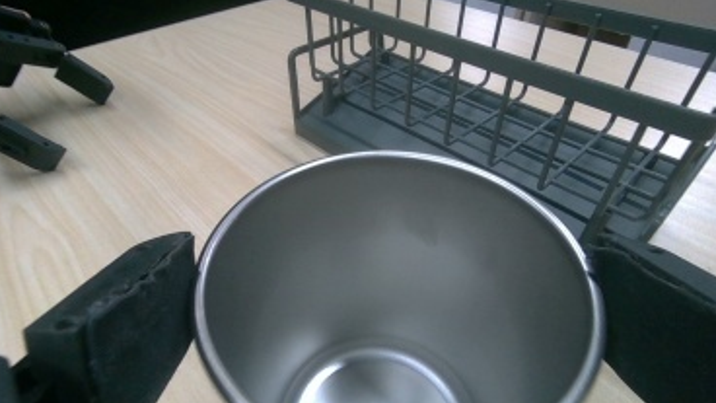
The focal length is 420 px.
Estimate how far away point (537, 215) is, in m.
0.093
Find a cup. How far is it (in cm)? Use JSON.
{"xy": [395, 306], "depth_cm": 12.7}
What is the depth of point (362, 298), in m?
0.126
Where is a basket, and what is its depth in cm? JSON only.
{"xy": [524, 111], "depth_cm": 26.1}
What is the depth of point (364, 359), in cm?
12.8
